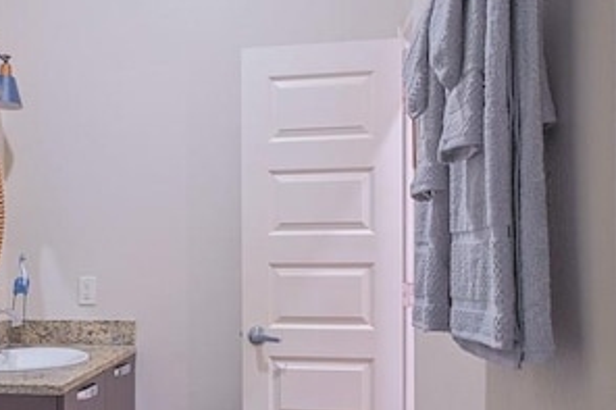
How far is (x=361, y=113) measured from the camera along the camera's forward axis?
2.52 meters

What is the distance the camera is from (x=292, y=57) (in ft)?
8.27

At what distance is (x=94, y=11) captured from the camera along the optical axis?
8.85 feet

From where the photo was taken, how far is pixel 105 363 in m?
2.10

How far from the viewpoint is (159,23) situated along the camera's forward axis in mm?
2702

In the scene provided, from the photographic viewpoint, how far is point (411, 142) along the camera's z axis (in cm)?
251

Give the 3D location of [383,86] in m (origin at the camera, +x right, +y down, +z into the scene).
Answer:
(0.26, -0.43, 2.53)

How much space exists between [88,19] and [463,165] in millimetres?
2127

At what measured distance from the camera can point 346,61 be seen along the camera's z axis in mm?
2519

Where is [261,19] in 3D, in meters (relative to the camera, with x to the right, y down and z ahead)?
(-0.20, -0.75, 2.72)

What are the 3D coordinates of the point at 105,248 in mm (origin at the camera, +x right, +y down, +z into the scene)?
(-843, 180, 2602)

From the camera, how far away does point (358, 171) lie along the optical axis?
8.25ft

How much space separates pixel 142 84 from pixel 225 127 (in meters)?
0.40

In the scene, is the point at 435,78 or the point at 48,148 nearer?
the point at 435,78

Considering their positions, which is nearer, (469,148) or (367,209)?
(469,148)

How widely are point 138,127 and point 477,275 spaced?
6.40ft

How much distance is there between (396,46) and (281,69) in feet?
1.35

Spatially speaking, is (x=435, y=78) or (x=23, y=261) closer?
(x=435, y=78)

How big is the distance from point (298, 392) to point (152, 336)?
0.63 m

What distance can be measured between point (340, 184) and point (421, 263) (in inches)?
51.2

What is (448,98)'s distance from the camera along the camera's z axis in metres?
1.08
